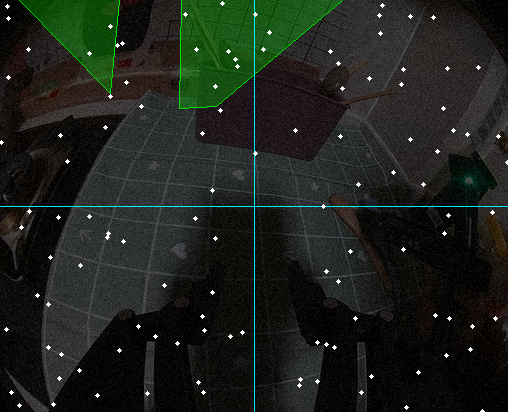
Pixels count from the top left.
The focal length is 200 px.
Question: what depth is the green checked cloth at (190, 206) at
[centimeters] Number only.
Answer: 18.4

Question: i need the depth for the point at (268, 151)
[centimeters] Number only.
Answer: 26.0

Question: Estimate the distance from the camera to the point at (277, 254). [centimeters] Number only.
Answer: 18.0

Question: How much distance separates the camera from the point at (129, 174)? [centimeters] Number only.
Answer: 18.2

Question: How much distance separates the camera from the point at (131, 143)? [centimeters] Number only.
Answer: 20.4

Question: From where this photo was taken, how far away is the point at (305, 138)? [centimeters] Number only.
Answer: 24.3

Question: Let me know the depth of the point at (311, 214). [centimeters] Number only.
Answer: 21.9

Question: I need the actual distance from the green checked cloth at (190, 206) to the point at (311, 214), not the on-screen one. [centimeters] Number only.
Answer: 13.3

